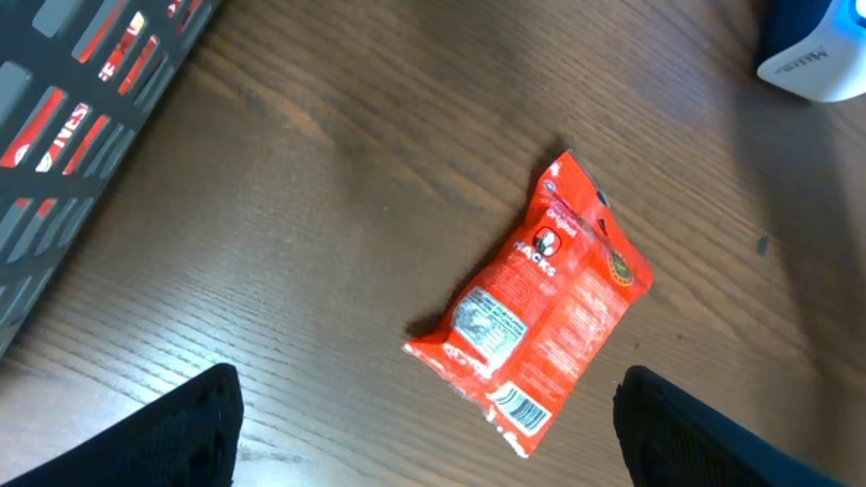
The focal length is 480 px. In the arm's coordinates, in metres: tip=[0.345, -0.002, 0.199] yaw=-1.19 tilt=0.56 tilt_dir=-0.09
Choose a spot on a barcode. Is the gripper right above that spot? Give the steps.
Barcode: at (518, 406)
Where the gripper would land: (331, 289)
Error right in the picture: about 0.113 m
Error up in the picture: about -0.072 m
Picture right, in the arm's axes = (cos(yaw), sin(yaw)) = (cos(-1.19), sin(-1.19)) = (0.372, -0.928)
Picture up, in the arm's axes = (-sin(yaw), cos(yaw)) = (0.928, 0.372)
Move = error right * picture right + error up * picture up = 0.113 * (0.372, -0.928) + (-0.072) * (0.928, 0.372) = (-0.025, -0.132) m
Target = tip + move = (0.345, -0.002) + (-0.025, -0.132) = (0.320, -0.134) m
Distance to move = sqrt((-0.025)^2 + (-0.132)^2) = 0.134 m
Lined up (within 0.02 m)? 0.134 >= 0.02, so no
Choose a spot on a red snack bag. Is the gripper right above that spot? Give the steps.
Red snack bag: at (528, 324)
Where the gripper would land: (331, 289)
Error right in the picture: about 0.116 m
Error up in the picture: about -0.020 m
Picture right, in the arm's axes = (cos(yaw), sin(yaw)) = (cos(-1.19), sin(-1.19)) = (0.372, -0.928)
Picture up, in the arm's axes = (-sin(yaw), cos(yaw)) = (0.928, 0.372)
Move = error right * picture right + error up * picture up = 0.116 * (0.372, -0.928) + (-0.020) * (0.928, 0.372) = (0.025, -0.115) m
Target = tip + move = (0.345, -0.002) + (0.025, -0.115) = (0.370, -0.117) m
Distance to move = sqrt(0.025^2 + (-0.115)^2) = 0.118 m
Lined up (within 0.02 m)? 0.118 >= 0.02, so no
